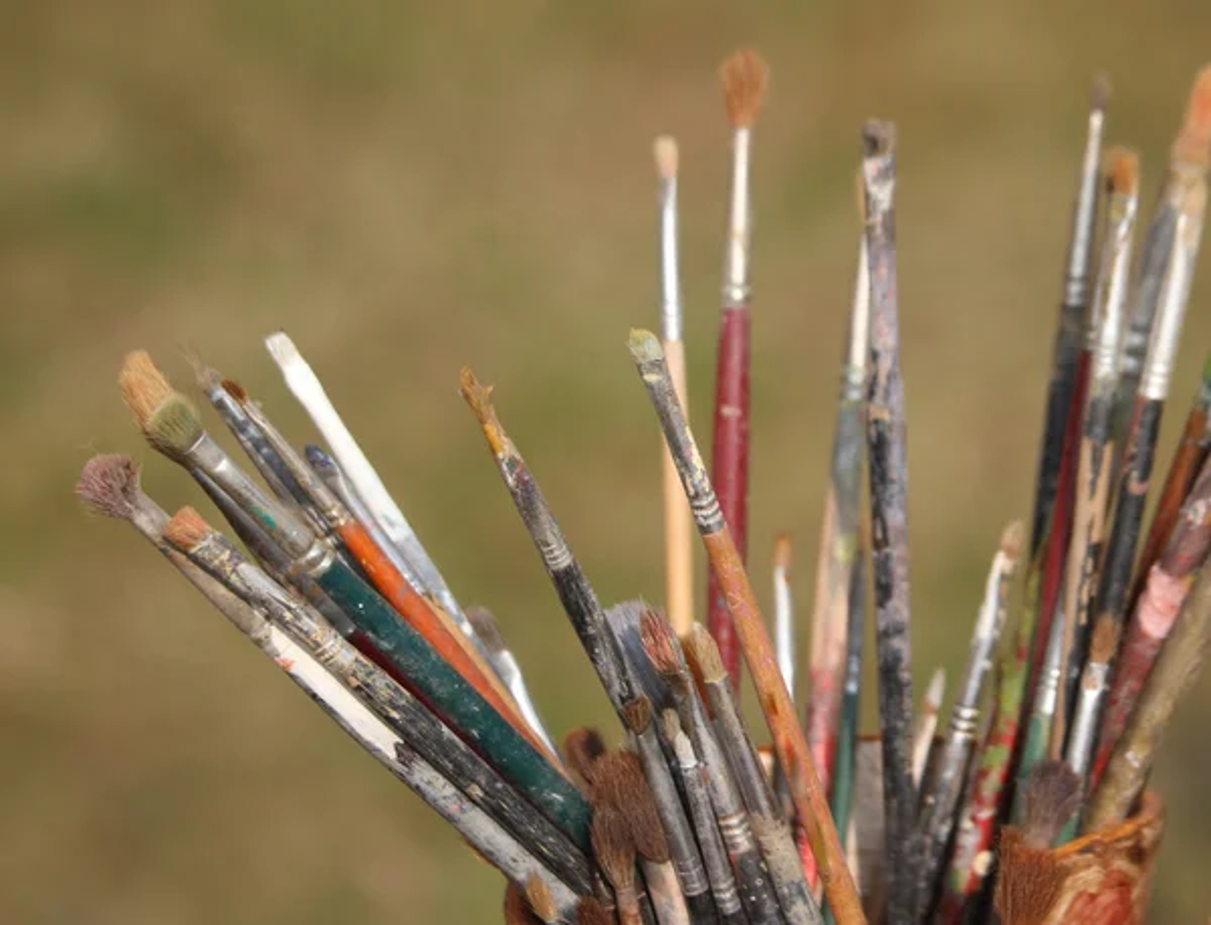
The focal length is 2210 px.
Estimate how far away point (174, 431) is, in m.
0.425
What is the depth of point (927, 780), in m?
0.536
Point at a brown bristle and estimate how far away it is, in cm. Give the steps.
Pixel: (632, 802)
Edge pixels: (610, 756), (663, 863)
Apparent size = sqrt((663 - 610)^2 + (863 - 756)^2) = 119 px
Physical size: about 2.4 cm
Distance from the camera = focal length * physical size / apparent size = 2210 * 2.4 / 119 = 44.6 cm
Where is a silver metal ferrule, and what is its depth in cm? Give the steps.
Pixel: (1175, 295)
Edge pixels: (1151, 398), (1199, 180)
Apparent size = sqrt((1199 - 1151)^2 + (398 - 180)^2) = 223 px
Physical size: about 4.9 cm
Distance from the camera = focal length * physical size / apparent size = 2210 * 4.9 / 223 = 48.6 cm
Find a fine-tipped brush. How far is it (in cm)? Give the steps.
Pixel: (733, 340)
Edge pixels: (733, 679), (745, 49)
Apparent size = sqrt((745 - 733)^2 + (679 - 49)^2) = 630 px
Physical size: about 15.0 cm
Distance from the camera = focal length * physical size / apparent size = 2210 * 15.0 / 630 = 52.6 cm
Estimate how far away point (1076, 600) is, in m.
0.506
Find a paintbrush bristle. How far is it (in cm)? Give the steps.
Pixel: (1050, 802)
Edge pixels: (1036, 847), (1060, 762)
Apparent size = sqrt((1060 - 1036)^2 + (847 - 762)^2) = 88 px
Physical size: about 1.9 cm
Distance from the camera = focal length * physical size / apparent size = 2210 * 1.9 / 88 = 47.7 cm
